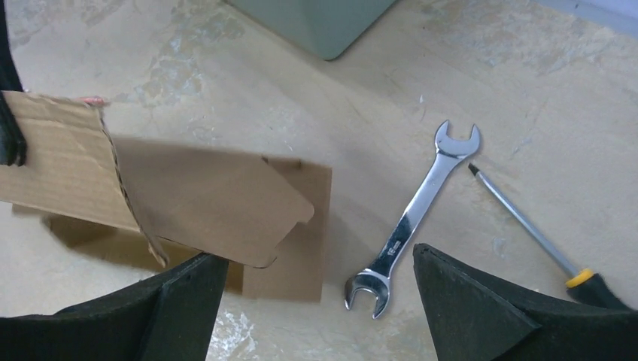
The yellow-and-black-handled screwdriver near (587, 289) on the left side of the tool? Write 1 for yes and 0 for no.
0
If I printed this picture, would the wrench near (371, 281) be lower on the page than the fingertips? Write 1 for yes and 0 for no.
1.
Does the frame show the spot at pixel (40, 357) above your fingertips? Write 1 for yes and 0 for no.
0.
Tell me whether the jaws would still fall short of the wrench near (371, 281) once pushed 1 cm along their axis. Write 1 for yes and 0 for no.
1
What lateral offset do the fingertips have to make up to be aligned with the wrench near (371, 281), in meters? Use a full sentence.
Taken left-right from the claw, the wrench near (371, 281) is located 0.035 m to the right.
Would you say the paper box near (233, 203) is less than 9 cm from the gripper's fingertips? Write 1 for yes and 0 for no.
1
